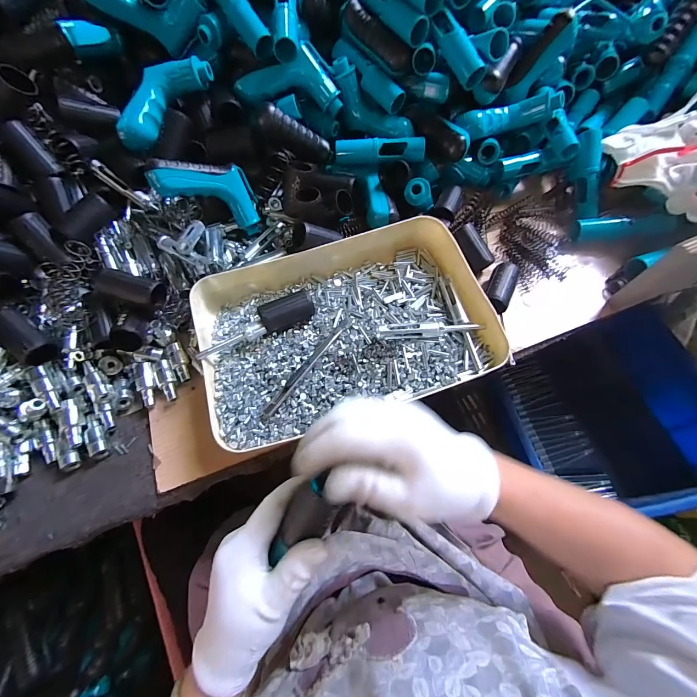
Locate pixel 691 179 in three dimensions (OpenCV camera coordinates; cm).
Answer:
(42.1, -20.7, 39.8)

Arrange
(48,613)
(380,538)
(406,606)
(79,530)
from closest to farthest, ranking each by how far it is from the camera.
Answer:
(406,606) → (79,530) → (380,538) → (48,613)

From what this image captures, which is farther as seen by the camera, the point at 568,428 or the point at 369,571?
the point at 568,428

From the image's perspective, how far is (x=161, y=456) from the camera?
36.3 centimetres

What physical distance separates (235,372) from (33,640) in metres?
0.586

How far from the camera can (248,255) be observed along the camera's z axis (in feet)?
1.438

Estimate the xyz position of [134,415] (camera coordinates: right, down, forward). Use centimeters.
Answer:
(-25.6, 8.0, 38.9)

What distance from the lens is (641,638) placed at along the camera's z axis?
219mm

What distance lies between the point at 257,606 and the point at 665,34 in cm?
83.5

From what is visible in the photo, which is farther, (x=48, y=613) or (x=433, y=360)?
(x=48, y=613)

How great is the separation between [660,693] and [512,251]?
0.435m

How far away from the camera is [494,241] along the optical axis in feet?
1.580

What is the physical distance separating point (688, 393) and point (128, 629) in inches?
40.74

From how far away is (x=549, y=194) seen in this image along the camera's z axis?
0.510m

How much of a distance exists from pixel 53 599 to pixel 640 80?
1.235 metres

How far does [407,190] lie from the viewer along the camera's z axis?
1.415ft

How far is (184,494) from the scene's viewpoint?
0.356 metres

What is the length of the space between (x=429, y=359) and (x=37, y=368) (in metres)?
0.433

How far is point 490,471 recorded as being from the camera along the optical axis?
0.760ft

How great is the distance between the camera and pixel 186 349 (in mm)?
402

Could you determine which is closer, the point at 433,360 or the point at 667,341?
the point at 433,360

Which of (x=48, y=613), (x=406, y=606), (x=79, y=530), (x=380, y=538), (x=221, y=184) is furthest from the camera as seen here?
(x=48, y=613)

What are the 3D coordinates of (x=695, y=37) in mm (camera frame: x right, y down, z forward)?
(470, -422, 441)
